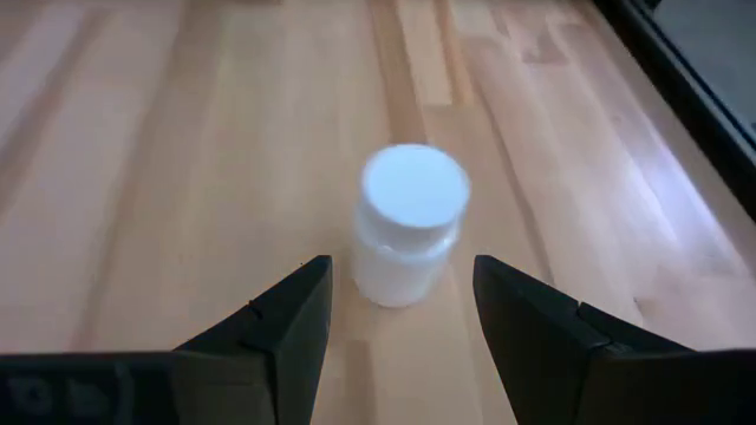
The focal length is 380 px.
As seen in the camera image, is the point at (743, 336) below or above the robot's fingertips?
below
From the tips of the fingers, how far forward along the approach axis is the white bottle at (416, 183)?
~1.1 inches
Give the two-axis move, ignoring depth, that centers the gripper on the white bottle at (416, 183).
right: 0.1 inches, then up: 0.8 inches
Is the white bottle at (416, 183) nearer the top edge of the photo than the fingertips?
yes
